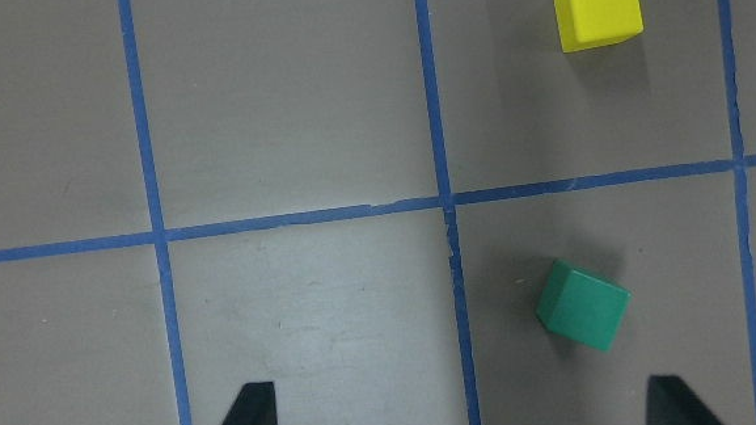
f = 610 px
The green cube @ x=582, y=306 never gets reached by a sideways scan starting at the image centre if the scan goes which way, left or right? left
Suppose you trimmed away the left half of the picture. Would most of the yellow cube @ x=596, y=4 remain? yes
